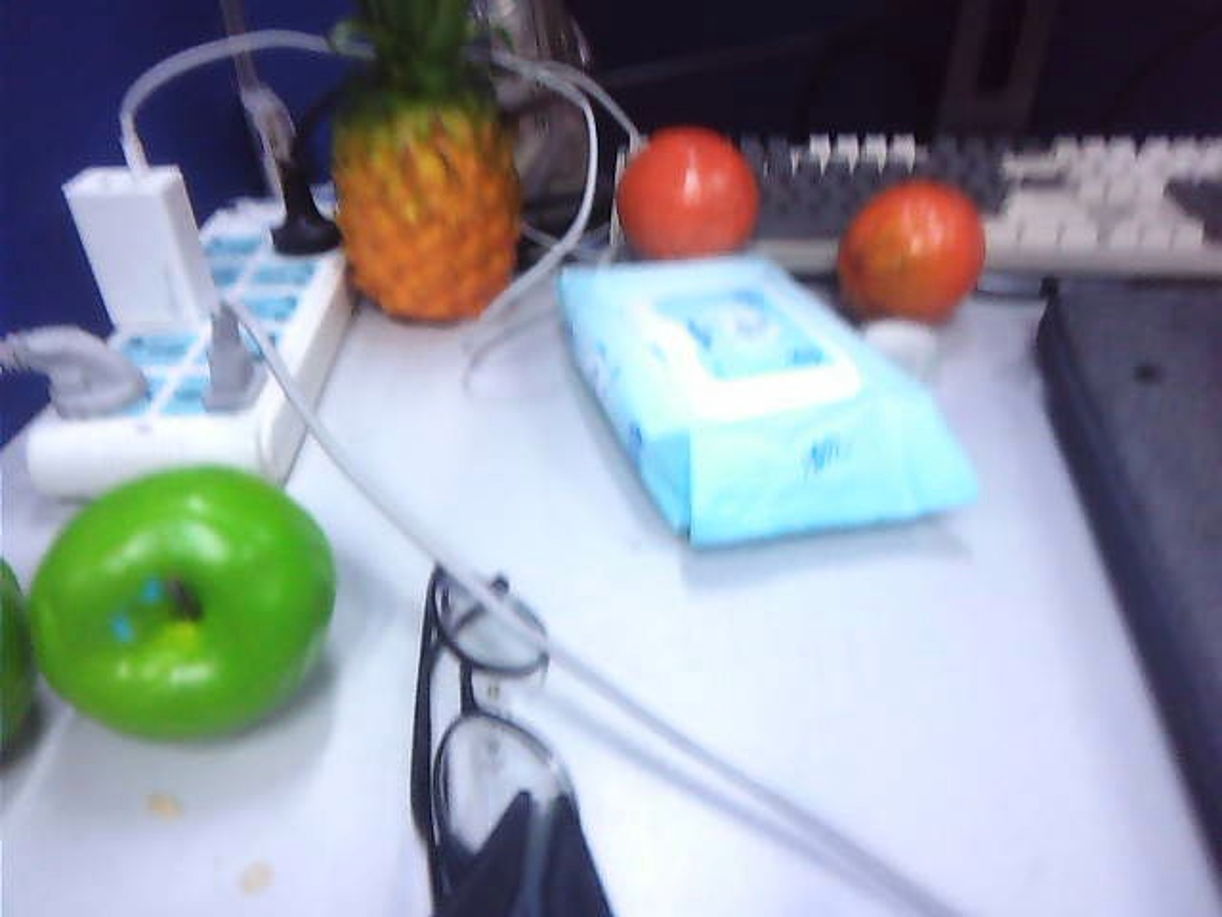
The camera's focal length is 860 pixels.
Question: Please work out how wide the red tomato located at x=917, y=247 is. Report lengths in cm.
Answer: Maybe 7.3 centimetres.

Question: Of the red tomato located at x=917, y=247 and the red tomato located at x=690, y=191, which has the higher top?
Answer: It's the red tomato located at x=690, y=191.

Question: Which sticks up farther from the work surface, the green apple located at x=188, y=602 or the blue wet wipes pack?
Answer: The green apple is taller.

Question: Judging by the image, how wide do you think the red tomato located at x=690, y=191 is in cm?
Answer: Maybe 7.4 centimetres.

